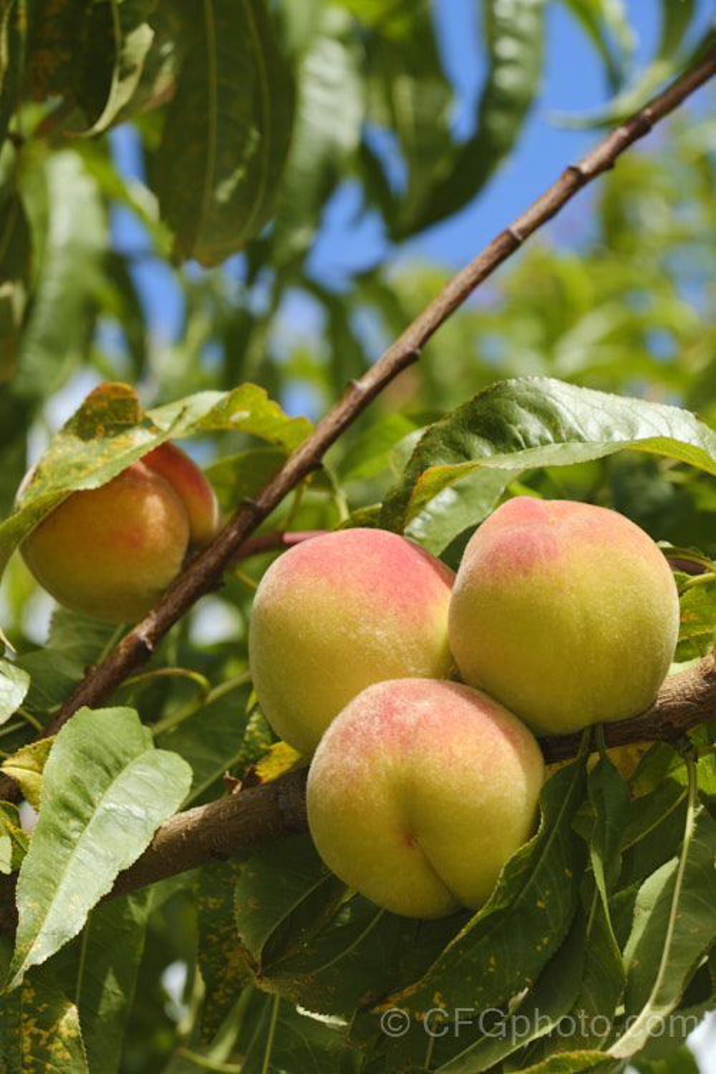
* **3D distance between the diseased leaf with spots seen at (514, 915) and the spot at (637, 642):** 9 cm
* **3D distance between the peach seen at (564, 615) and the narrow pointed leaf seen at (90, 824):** 15 cm
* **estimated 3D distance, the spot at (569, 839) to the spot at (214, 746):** 21 cm
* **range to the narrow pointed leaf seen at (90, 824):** 51 cm
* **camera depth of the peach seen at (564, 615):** 50 cm
